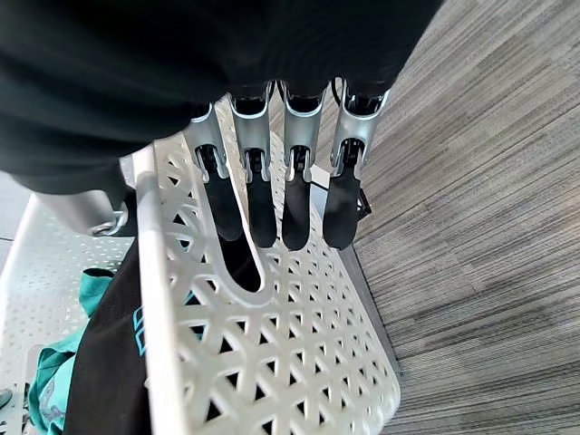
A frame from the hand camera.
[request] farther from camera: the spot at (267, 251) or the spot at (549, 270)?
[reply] the spot at (549, 270)
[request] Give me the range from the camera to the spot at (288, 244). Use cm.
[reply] about 14 centimetres
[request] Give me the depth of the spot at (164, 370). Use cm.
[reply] about 7 centimetres
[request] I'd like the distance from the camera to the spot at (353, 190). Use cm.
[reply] about 11 centimetres
